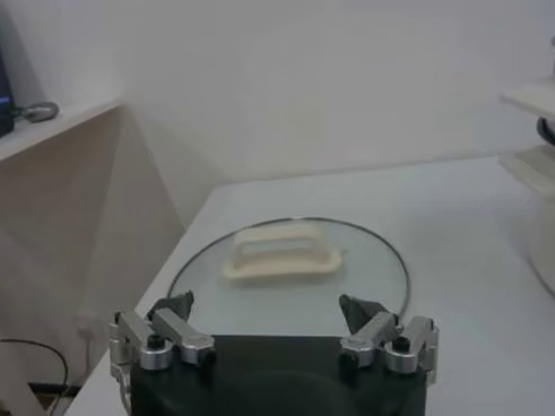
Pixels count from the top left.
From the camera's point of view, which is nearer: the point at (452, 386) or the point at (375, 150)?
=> point at (452, 386)
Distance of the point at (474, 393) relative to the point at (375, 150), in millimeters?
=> 461
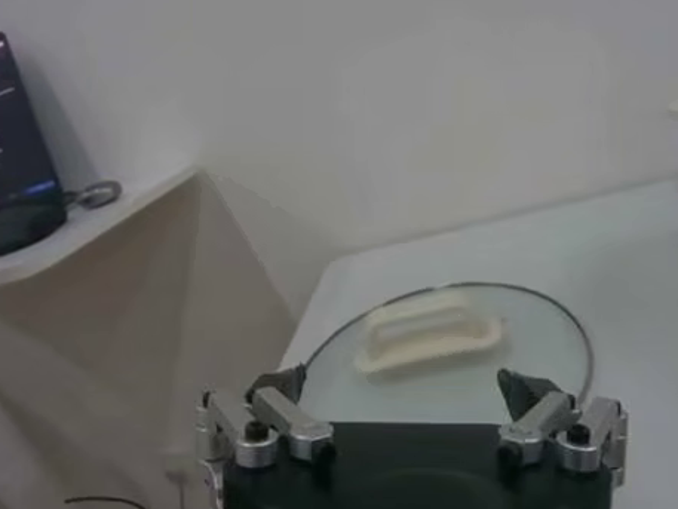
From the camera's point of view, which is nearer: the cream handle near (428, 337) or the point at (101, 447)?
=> cream handle near (428, 337)
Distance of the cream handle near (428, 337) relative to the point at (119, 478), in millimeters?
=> 991
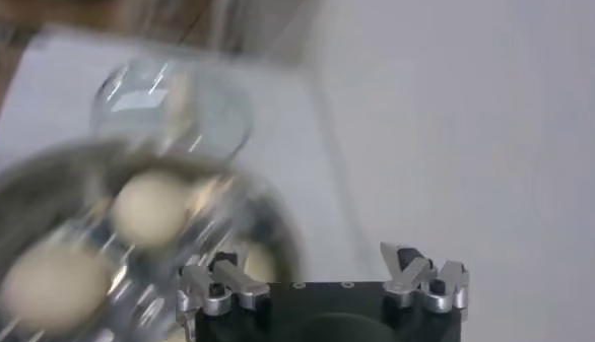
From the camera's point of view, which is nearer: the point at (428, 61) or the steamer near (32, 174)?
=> steamer near (32, 174)
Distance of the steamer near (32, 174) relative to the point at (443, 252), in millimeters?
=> 477
